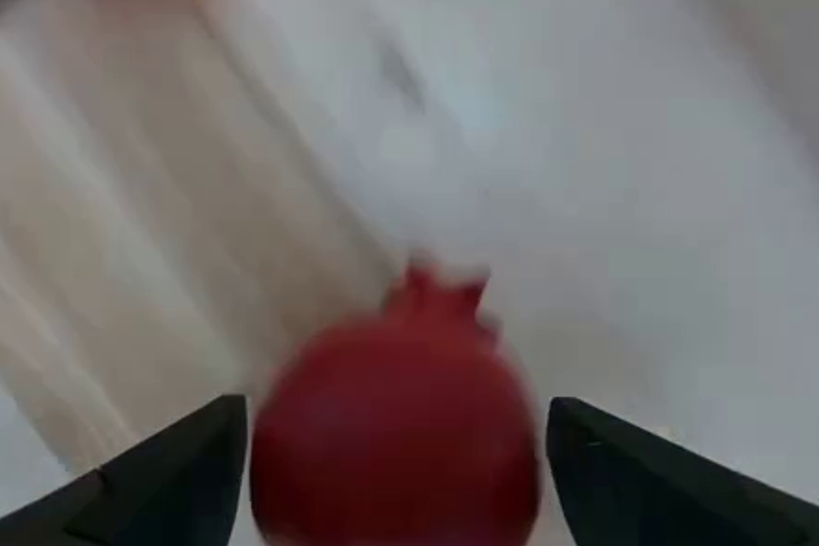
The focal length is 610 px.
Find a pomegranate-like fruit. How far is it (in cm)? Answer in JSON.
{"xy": [393, 461], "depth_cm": 8.4}
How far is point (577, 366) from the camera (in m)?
0.12
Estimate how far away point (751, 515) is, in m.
0.07
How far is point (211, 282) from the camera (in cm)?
12.3
